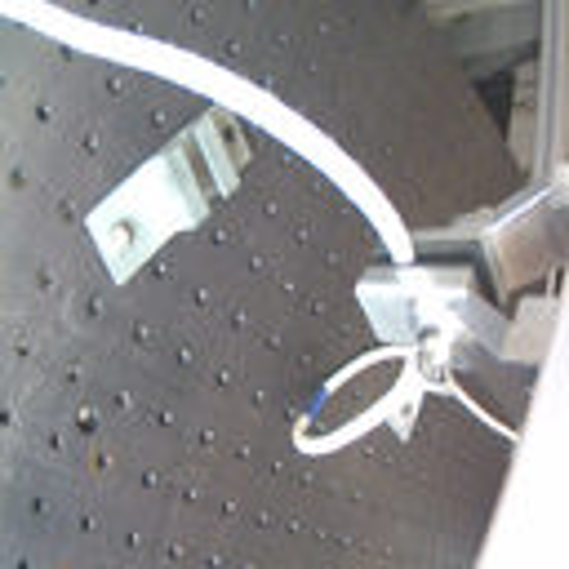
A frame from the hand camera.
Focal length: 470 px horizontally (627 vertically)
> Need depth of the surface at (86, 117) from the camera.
around 19.2 centimetres
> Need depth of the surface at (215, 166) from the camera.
around 20.3 centimetres
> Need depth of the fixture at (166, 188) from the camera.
around 20.2 centimetres
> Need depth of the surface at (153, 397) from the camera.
around 21.4 centimetres
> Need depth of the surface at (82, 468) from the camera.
around 19.4 centimetres
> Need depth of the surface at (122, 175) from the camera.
around 20.4 centimetres
